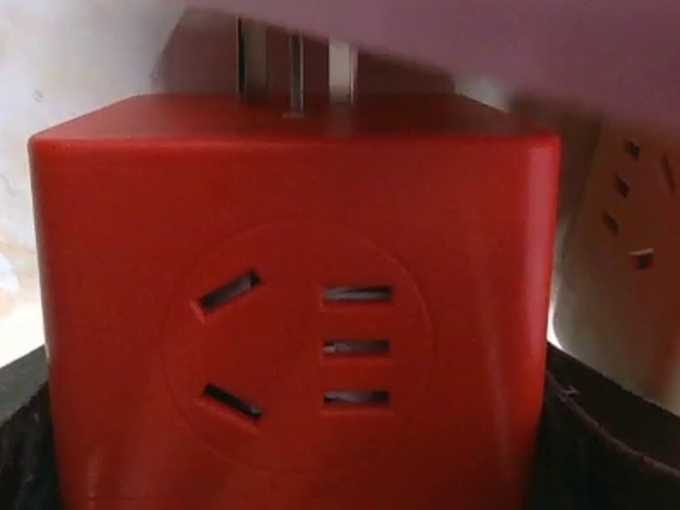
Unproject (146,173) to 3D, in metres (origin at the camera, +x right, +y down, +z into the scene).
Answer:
(-0.021, -0.009, 0.079)

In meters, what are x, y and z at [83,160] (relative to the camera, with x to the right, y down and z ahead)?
(-0.028, -0.010, 0.078)

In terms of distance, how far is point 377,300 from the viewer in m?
0.084

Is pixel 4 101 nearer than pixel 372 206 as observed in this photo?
No

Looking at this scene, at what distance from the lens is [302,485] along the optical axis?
0.089 meters

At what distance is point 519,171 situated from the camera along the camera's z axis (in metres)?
0.080

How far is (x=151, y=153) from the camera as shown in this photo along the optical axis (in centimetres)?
7.9

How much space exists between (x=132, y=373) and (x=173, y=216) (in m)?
0.019

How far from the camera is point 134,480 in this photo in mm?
89

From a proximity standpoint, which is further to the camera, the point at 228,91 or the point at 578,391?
the point at 228,91

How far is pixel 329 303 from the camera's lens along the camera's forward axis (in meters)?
0.084

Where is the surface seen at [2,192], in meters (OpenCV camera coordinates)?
(-0.067, -0.012, 0.144)

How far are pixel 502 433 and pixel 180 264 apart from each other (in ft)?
0.139

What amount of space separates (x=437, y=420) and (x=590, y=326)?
59 mm

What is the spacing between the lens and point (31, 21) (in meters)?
0.129

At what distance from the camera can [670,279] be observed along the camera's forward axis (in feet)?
0.374

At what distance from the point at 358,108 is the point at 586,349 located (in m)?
0.065

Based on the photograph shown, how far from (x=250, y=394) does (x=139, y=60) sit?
0.243 ft

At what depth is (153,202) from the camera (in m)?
0.080

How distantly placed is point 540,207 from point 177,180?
0.040 meters
